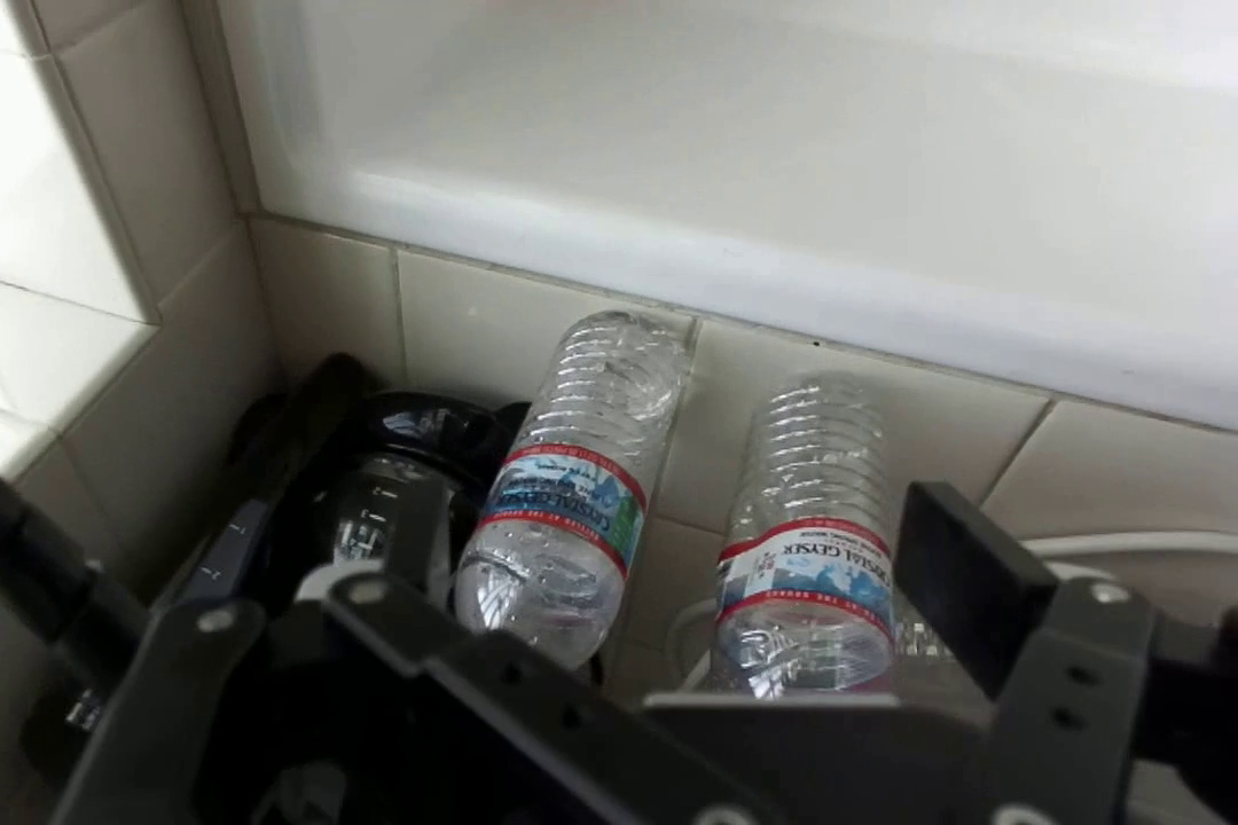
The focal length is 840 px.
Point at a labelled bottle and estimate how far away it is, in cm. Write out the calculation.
Location: (562, 493)
Endpoints: (510, 447), (649, 504)
Size in the image = √((649 - 510)² + (504 - 447)²) = 150 px
Actual size ≈ 6.1 cm
Depth = focal length · actual size / size in the image = 840 · 6.1 / 150 = 34.2 cm
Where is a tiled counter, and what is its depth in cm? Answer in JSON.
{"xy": [483, 297], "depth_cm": 42.3}
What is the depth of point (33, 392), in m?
0.363
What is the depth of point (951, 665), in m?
0.419
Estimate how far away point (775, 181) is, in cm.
39.5
